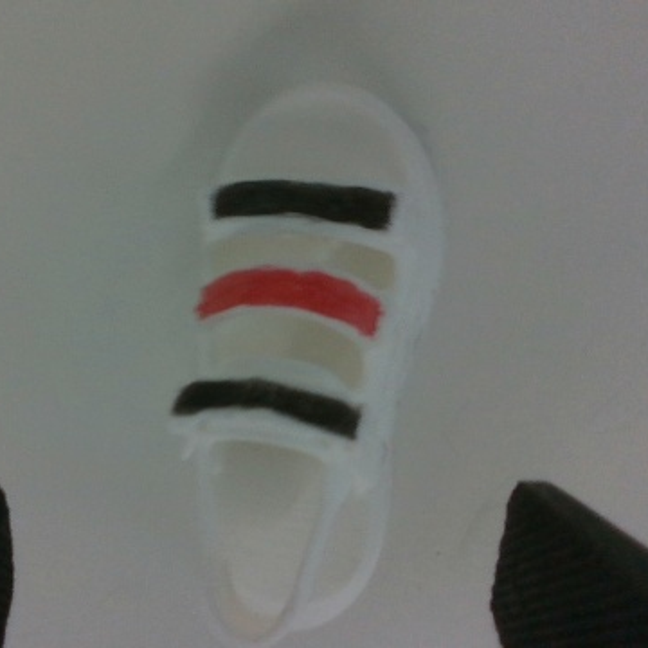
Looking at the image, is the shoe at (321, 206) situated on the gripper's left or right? right
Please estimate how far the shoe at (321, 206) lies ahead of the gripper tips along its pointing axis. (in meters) 0.080 meters
